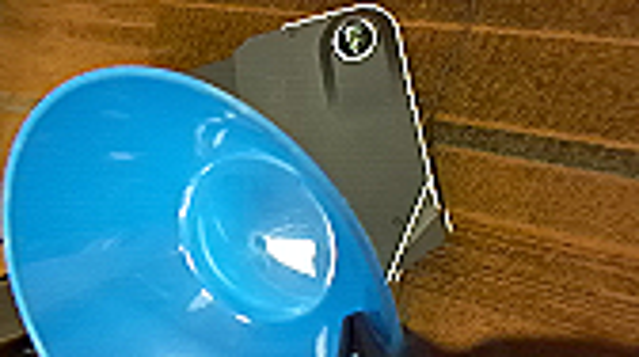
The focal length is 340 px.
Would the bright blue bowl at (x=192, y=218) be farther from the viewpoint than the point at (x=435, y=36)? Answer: No
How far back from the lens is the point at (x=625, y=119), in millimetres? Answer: About 594 mm.
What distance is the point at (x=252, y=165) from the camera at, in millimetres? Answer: Approximately 161 mm.
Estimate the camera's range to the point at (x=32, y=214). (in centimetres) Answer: Roughly 14.2 cm from the viewpoint.
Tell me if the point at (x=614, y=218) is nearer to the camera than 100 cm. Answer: Yes
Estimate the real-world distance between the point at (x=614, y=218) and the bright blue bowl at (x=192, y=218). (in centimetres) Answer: Approximately 71.7 cm.
